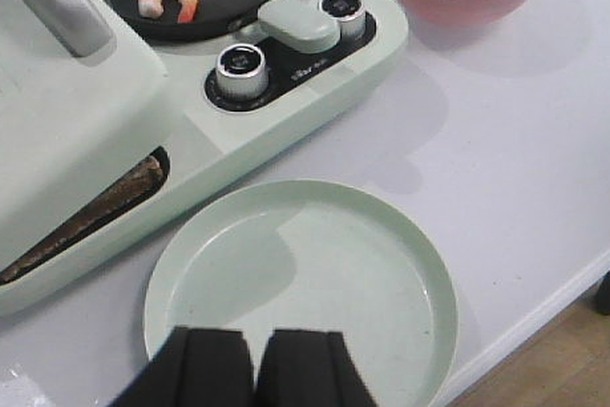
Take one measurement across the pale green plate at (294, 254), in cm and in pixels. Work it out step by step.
True size ~ 18.1 cm
Edge pixels: (169, 245), (456, 335)
Size in the image = sqrt((456 - 169)**2 + (335 - 245)**2) = 301 px
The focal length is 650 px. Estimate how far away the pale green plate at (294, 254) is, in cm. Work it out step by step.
Distance = focal length * true size / size in the image = 650 * 18.1 / 301 = 39.1 cm
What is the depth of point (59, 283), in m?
0.39
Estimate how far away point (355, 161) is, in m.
0.47
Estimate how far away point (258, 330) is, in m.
0.39
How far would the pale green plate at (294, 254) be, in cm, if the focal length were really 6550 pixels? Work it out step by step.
Distance = focal length * true size / size in the image = 6550 * 18.1 / 301 = 393.9 cm
